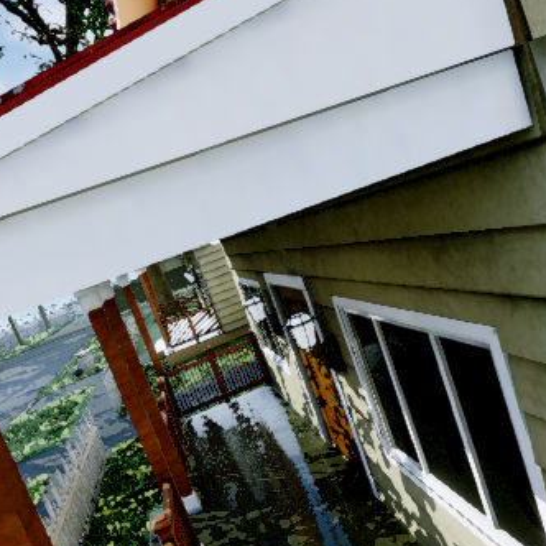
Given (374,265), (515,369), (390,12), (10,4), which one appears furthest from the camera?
(10,4)

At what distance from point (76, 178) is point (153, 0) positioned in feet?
20.1

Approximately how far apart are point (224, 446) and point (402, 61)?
6.79 m

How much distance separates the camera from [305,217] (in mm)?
3983

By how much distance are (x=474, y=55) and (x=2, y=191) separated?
1257mm

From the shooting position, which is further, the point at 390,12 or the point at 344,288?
the point at 344,288

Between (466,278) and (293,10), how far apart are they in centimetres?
127

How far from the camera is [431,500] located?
351 centimetres

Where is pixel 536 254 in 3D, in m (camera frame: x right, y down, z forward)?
(0.85, -0.06, 1.71)

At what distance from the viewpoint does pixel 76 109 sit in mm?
1235

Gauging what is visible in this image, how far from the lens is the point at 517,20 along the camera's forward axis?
4.90 feet

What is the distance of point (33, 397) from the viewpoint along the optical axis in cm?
2106

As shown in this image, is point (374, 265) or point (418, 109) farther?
point (374, 265)

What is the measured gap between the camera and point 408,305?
2.77m

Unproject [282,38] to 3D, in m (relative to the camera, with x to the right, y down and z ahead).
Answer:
(0.02, -0.58, 1.35)

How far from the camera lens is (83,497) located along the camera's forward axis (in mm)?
7601

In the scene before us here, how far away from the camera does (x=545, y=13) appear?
1.48m

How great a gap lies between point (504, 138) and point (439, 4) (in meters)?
0.46

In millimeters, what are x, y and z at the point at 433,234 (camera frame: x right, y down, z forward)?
(679, -158, 2262)

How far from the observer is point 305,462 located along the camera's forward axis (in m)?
6.07

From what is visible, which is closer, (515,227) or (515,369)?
(515,227)

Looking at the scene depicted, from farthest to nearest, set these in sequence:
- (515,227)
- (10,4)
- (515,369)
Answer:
1. (10,4)
2. (515,369)
3. (515,227)

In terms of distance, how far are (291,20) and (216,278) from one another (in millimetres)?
15185
